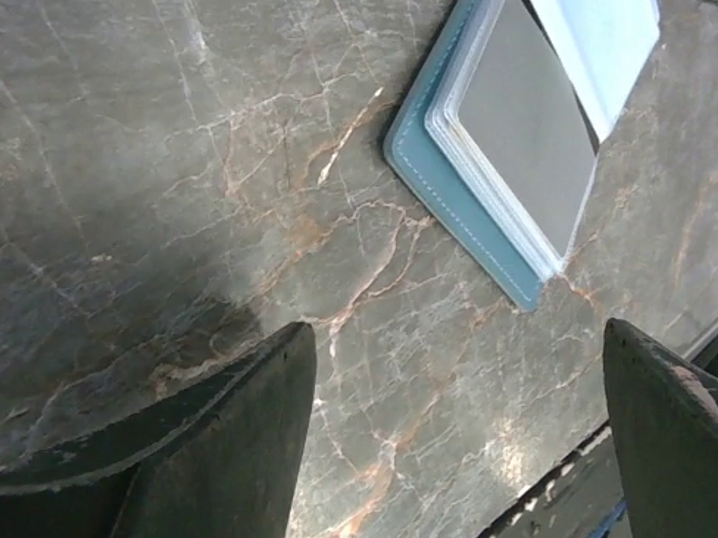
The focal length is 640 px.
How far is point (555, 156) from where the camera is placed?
0.700ft

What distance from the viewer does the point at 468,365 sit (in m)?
0.223

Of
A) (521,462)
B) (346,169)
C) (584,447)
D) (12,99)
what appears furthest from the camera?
(584,447)

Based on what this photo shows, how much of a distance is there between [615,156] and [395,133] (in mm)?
157

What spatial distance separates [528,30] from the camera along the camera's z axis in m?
0.192

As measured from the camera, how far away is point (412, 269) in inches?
7.60

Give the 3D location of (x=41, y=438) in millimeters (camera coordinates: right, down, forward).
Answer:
(-57, 31, 128)

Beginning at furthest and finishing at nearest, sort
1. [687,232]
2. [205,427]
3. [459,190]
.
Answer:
[687,232] > [459,190] > [205,427]

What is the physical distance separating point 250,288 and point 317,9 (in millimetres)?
68

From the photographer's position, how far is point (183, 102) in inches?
5.30

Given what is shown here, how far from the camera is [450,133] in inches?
6.80

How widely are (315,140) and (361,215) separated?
0.025 meters

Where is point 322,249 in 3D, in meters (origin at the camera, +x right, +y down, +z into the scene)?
(-0.009, -0.005, 0.167)

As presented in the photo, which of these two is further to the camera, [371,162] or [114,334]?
[371,162]

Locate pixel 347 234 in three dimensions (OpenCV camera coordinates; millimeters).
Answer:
(-2, -9, 172)

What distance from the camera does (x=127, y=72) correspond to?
12.6cm

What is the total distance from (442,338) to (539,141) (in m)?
0.073

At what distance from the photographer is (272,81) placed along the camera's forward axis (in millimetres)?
148

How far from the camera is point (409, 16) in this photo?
17.3 cm

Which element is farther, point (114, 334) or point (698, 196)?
point (698, 196)

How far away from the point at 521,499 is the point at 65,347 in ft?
0.683

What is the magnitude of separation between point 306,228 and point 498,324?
10.0 centimetres

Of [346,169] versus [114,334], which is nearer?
[114,334]
